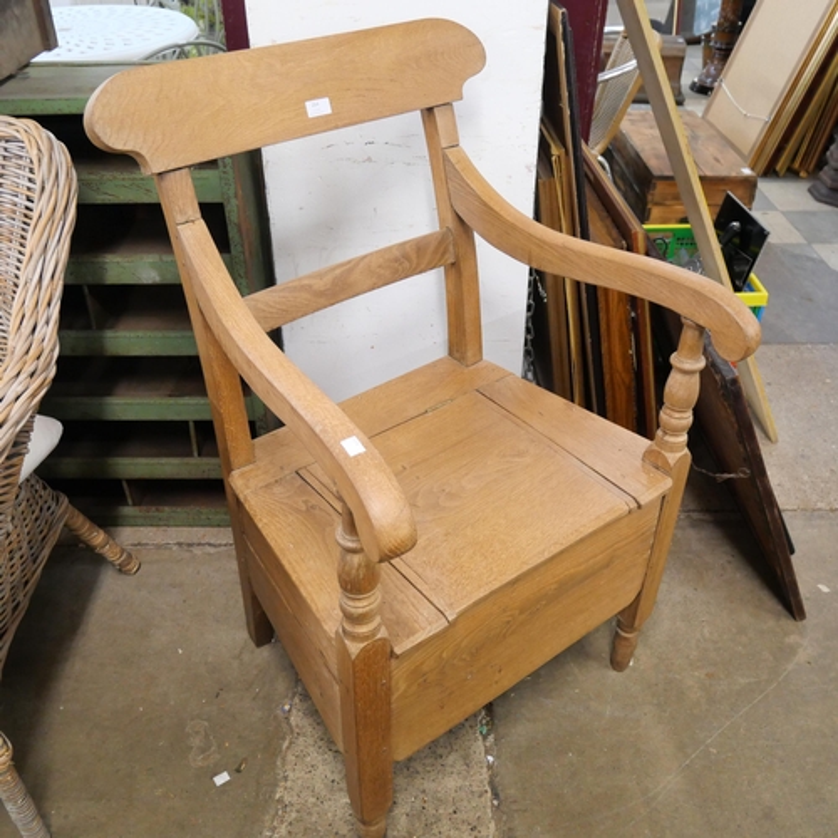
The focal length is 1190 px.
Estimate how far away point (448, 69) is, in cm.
157.6
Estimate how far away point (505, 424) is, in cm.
167.5
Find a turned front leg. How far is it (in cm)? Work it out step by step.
Location: (676, 468)
Opposite edges: (622, 669), (696, 327)
Size in pixels = √((696 − 622)² + (669 − 327)²) = 350 px
Actual size ≈ 45.6 cm
Distance from the camera = focal length × actual size ÷ size in pixels = 1190 × 45.6 ÷ 350 = 155.0 cm
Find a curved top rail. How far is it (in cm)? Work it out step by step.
Location: (279, 93)
Opposite edges: (87, 129), (483, 52)
Size in pixels = √((483 − 87)² + (129 − 52)²) = 403 px
Actual size ≈ 49.2 cm
Distance from the camera = focal length × actual size ÷ size in pixels = 1190 × 49.2 ÷ 403 = 145.3 cm
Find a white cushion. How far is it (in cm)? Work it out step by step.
Location: (41, 444)
Opposite edges: (22, 481), (52, 419)
Size in pixels = √((52 − 22)² + (481 − 419)²) = 69 px
Actual size ≈ 9.7 cm
Distance from the camera = focal length × actual size ÷ size in pixels = 1190 × 9.7 ÷ 69 = 167.3 cm
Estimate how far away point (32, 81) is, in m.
1.70
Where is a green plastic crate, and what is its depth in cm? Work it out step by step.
Location: (687, 247)
Opposite edges: (646, 225), (766, 304)
Size in pixels = √((766 − 646)² + (304 − 225)²) = 144 px
Actual size ≈ 31.1 cm
Distance from the camera = focal length × actual size ÷ size in pixels = 1190 × 31.1 ÷ 144 = 257.0 cm
